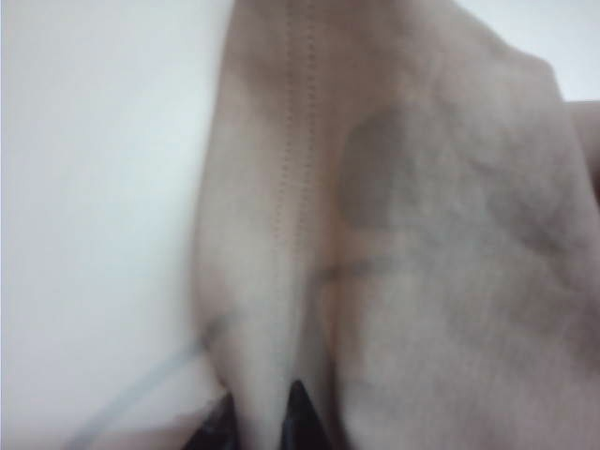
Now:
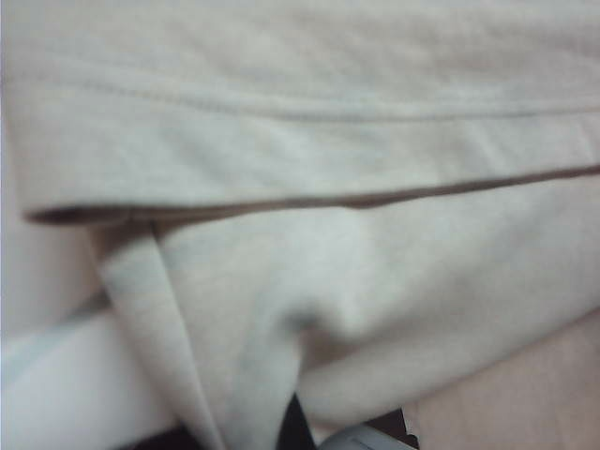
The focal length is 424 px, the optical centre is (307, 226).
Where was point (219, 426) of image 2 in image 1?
moved
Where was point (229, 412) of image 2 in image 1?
moved
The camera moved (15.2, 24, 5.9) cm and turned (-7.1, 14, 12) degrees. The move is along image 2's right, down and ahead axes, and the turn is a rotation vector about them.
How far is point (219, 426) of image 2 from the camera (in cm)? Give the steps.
Match in image 1: it moved, so can't triangulate
Depth ≈ 8.3 cm
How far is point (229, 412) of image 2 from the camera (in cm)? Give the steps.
Match in image 1: it moved, so can't triangulate
Depth ≈ 8.5 cm
